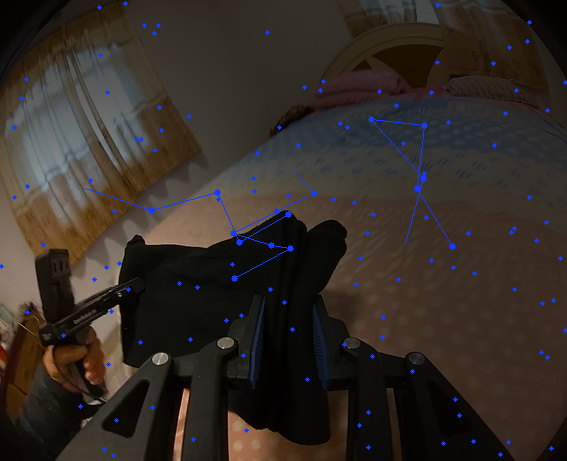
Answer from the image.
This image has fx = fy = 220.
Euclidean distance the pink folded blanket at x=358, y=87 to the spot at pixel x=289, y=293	140 centimeters
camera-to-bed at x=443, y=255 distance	17 centimeters
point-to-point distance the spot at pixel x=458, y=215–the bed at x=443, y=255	7 centimeters
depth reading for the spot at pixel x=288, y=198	41 centimeters
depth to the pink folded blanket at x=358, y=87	101 centimeters
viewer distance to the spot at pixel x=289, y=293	11 centimeters
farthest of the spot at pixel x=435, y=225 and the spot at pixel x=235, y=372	The spot at pixel x=435, y=225
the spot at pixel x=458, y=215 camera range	20 centimeters
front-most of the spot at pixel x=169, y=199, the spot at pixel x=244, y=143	The spot at pixel x=169, y=199
